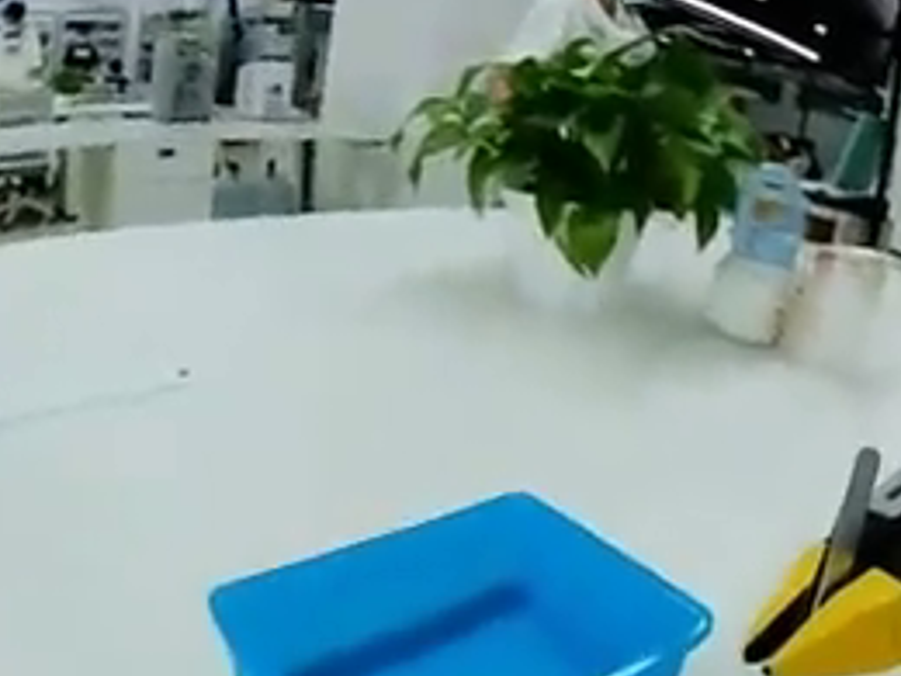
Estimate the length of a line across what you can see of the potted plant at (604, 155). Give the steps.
Physical size ≈ 31.7 cm
Opposite edges: (468, 189), (744, 121)
Apparent size = sqrt((744 - 468)^2 + (189 - 121)^2) = 284 px
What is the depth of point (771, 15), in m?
4.844
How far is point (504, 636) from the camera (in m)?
0.326
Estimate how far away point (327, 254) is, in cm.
92.6
